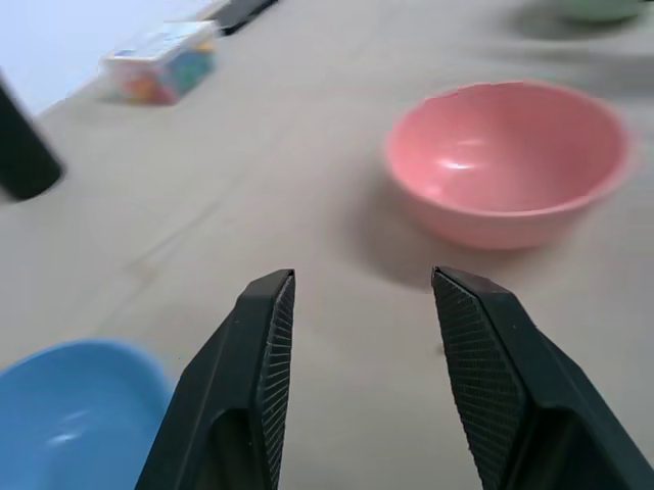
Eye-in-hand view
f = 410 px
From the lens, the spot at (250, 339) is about 7 centimeters away.
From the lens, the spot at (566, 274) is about 22 centimeters away.
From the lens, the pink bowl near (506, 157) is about 29 centimeters away.
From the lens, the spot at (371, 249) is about 27 centimeters away.
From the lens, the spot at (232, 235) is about 32 centimeters away.
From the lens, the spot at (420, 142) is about 29 centimeters away.
